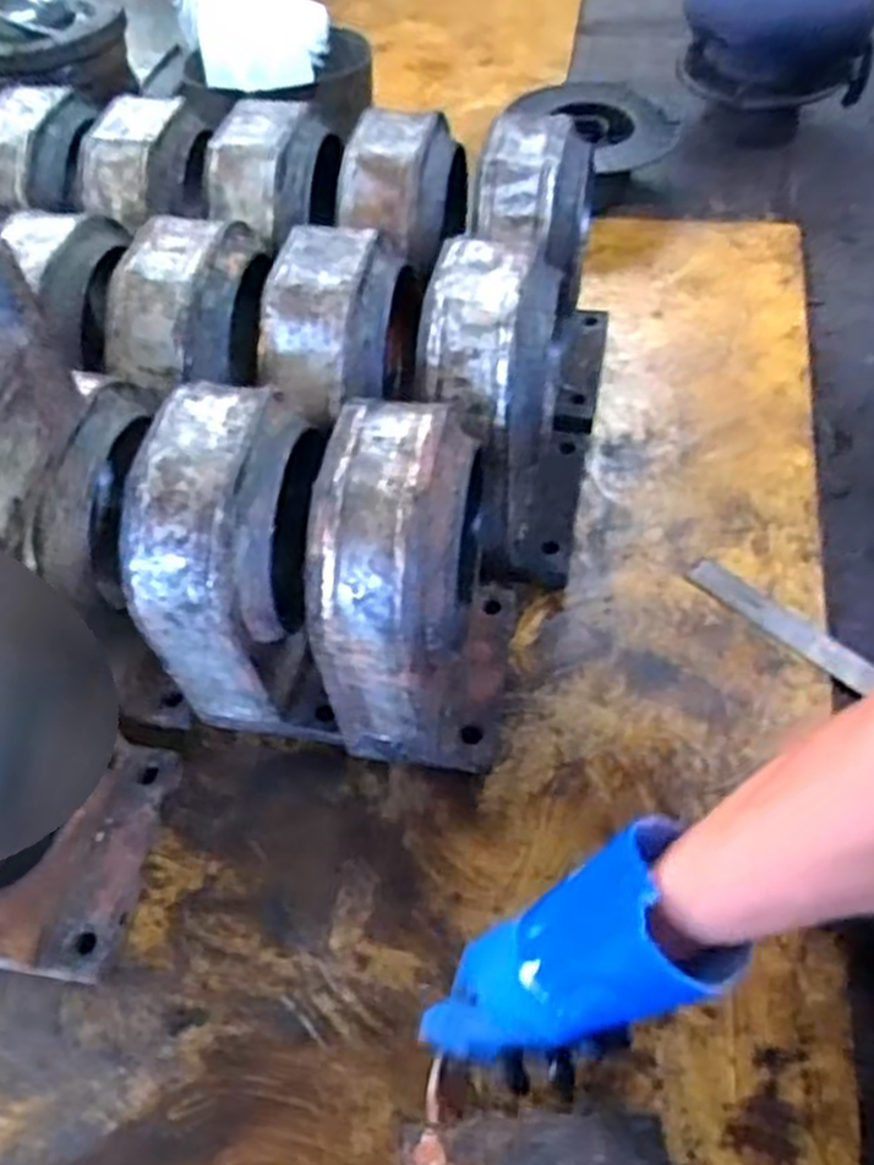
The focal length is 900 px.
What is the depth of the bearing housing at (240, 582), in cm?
78.6
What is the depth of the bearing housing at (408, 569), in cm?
77.1
